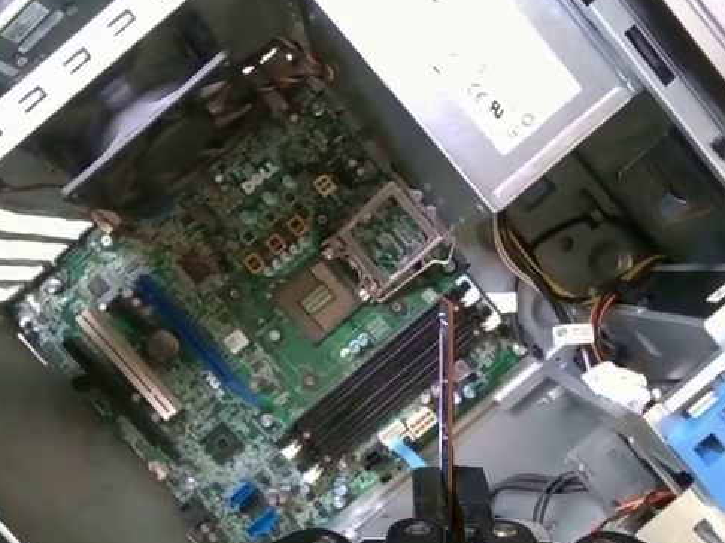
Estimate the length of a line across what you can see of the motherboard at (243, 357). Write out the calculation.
Actual size ≈ 24.7 cm
Edge pixels: (135, 449), (424, 205)
Size in the image = sqrt((424 - 135)^2 + (449 - 205)^2) = 378 px
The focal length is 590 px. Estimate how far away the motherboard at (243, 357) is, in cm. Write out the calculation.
Distance from the camera = focal length * actual size / size in the image = 590 * 24.7 / 378 = 38.6 cm
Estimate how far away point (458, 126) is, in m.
0.240
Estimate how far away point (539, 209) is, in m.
0.394
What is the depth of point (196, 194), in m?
0.378
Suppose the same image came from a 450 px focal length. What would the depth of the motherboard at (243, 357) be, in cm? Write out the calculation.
Distance from the camera = focal length * actual size / size in the image = 450 * 24.7 / 378 = 29.4 cm
